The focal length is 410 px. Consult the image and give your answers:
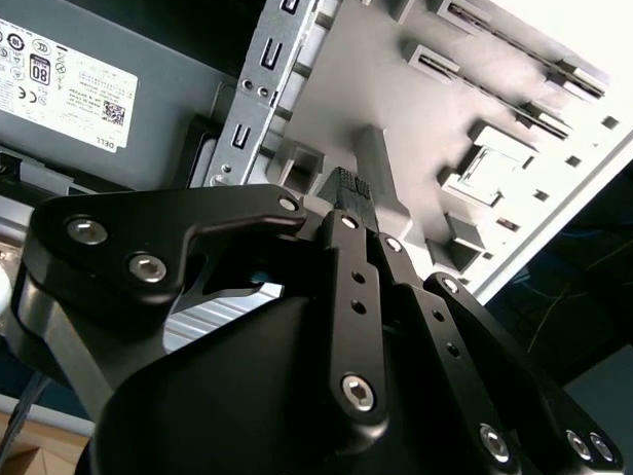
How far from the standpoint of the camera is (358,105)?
1.103 ft

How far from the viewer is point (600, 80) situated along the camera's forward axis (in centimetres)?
29.5

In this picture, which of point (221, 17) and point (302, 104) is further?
point (302, 104)

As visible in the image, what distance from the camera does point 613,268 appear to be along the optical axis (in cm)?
142.3

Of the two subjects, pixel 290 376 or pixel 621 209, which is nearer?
pixel 290 376

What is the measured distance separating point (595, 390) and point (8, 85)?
2.104m

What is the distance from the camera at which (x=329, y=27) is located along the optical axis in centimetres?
30.9

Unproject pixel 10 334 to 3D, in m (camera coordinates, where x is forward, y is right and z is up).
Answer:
(0.086, -0.066, -0.021)

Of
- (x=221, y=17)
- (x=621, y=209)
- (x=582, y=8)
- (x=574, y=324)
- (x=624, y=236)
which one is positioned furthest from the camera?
(x=574, y=324)

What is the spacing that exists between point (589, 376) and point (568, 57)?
73.36 inches

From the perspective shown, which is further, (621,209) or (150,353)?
(621,209)

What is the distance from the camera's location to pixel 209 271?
102 mm

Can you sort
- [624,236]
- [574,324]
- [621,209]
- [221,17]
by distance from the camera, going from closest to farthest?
[221,17] < [621,209] < [624,236] < [574,324]

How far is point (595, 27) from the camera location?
0.992 ft

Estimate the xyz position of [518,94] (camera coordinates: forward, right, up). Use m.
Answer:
(0.325, 0.163, 0.116)

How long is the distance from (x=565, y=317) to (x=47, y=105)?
1.795 metres

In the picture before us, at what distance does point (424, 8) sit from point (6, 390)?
6.948 feet

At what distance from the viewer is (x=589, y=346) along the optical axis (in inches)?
65.16

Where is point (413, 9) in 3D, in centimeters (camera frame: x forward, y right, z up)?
(29.5, 7.1, 16.6)

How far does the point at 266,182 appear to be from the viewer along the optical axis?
1.266 feet

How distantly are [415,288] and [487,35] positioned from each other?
27.5cm

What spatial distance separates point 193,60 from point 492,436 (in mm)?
177

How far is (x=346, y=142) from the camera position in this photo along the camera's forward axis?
1.165 ft
